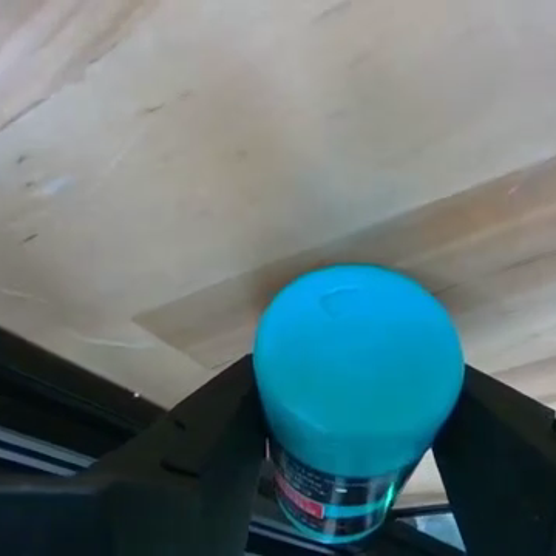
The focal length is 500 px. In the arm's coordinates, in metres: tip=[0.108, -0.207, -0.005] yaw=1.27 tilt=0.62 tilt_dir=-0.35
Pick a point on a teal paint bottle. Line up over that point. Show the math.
Teal paint bottle: pixel (357, 386)
Where the gripper would land: (348, 371)
Gap right in the image ≈ -0.002 m
Gap up in the image ≈ 0.033 m (as if seen from straight overhead; perspective puts the point's pixel below the landing spot)
Image right, in the arm's axes = (cos(yaw), sin(yaw)) = (cos(1.27), sin(1.27)) = (0.296, 0.955)
Image up, in the arm's axes = (-sin(yaw), cos(yaw)) = (-0.955, 0.296)
Move = gap right × image right + gap up × image up = -0.002 × (0.296, 0.955) + 0.033 × (-0.955, 0.296) = (-0.032, 0.008) m
Target = tip + move = (0.108, -0.207) + (-0.032, 0.008) = (0.076, -0.199) m
Length of the move = √((-0.032)² + 0.008²) = 0.033 m
Lined up already (within 0.02 m)? 0.033 ≥ 0.02, so no
